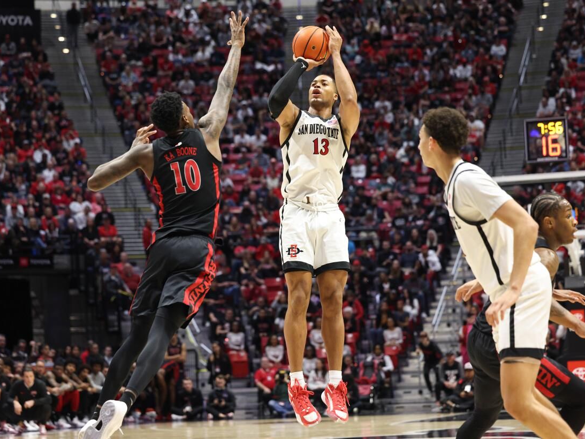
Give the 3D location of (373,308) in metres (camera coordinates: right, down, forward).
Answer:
(1.78, 1.95, 18.70)

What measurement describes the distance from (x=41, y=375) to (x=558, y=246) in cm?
1214

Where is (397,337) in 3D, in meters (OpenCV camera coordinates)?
(2.16, 2.43, 17.43)

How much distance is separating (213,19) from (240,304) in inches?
560

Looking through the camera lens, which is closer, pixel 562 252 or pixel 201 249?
pixel 201 249

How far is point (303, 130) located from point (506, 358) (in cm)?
337

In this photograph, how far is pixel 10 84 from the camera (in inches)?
1039

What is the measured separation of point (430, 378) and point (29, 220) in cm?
1018

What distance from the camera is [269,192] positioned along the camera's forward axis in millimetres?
22263

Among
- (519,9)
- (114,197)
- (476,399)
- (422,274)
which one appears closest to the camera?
(476,399)

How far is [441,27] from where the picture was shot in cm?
2851

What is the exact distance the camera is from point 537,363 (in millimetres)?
4627

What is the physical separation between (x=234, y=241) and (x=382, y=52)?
10.8 meters

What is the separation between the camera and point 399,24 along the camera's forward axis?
94.8 feet

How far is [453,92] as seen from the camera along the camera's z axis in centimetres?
2624

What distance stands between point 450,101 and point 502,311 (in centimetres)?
2206

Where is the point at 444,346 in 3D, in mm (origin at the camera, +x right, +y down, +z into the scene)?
(3258, 2725, 18188)

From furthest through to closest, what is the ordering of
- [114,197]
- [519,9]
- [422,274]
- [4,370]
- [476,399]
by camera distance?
1. [519,9]
2. [114,197]
3. [422,274]
4. [4,370]
5. [476,399]

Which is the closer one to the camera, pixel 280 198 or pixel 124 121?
pixel 280 198

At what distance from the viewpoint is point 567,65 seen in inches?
1009

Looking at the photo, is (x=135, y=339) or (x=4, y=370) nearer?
(x=135, y=339)

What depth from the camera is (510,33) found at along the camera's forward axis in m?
28.3

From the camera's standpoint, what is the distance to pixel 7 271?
1942 cm
